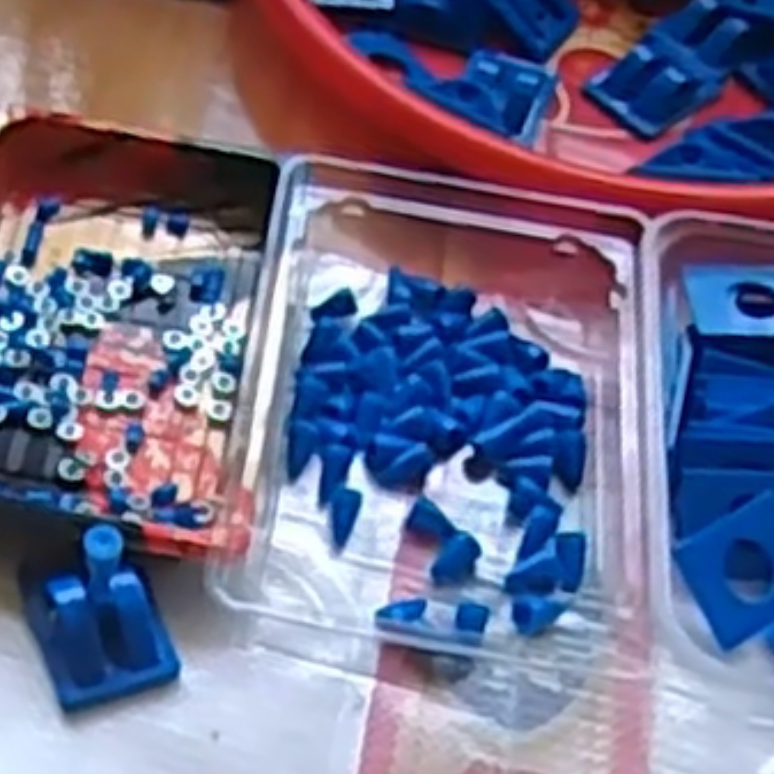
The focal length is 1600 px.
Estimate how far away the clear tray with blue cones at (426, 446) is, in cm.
48.7
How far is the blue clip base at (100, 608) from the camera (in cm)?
42.3
